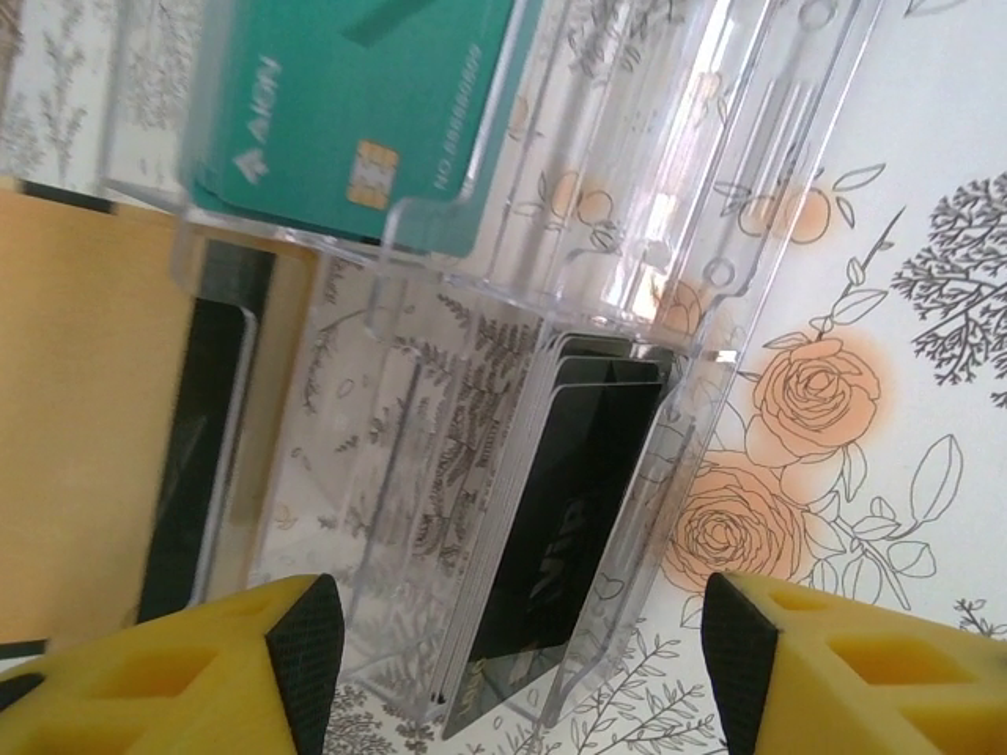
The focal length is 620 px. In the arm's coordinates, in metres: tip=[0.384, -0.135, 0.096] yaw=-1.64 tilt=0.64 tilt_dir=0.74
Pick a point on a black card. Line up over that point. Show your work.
Black card: at (567, 504)
Spot straight below the gripper: (660, 498)
Gap right in the picture: about -0.009 m
Gap up in the picture: about 0.006 m
Picture right, in the arm's axes = (cos(yaw), sin(yaw)) = (cos(-1.64), sin(-1.64)) = (-0.069, -0.998)
Picture up, in the arm's axes = (-sin(yaw), cos(yaw)) = (0.998, -0.069)
Move = gap right * picture right + gap up * picture up = -0.009 * (-0.069, -0.998) + 0.006 * (0.998, -0.069) = (0.007, 0.009) m
Target = tip + move = (0.384, -0.135) + (0.007, 0.009) = (0.391, -0.126) m
Length of the move = sqrt(0.007^2 + 0.009^2) = 0.011 m
Lined up before moving (within 0.02 m)? 0.011 < 0.02, so yes
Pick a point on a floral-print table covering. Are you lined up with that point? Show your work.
Floral-print table covering: at (881, 394)
Spot straight below the gripper: (660, 498)
Gap right in the picture: about 0.051 m
Gap up in the picture: about 0.029 m
Picture right, in the arm's axes = (cos(yaw), sin(yaw)) = (cos(-1.64), sin(-1.64)) = (-0.069, -0.998)
Picture up, in the arm's axes = (-sin(yaw), cos(yaw)) = (0.998, -0.069)
Move = gap right * picture right + gap up * picture up = 0.051 * (-0.069, -0.998) + 0.029 * (0.998, -0.069) = (0.025, -0.053) m
Target = tip + move = (0.384, -0.135) + (0.025, -0.053) = (0.409, -0.188) m
Length of the move = sqrt(0.025^2 + (-0.053)^2) = 0.059 m
Lined up (within 0.02 m)? 0.059 >= 0.02, so no
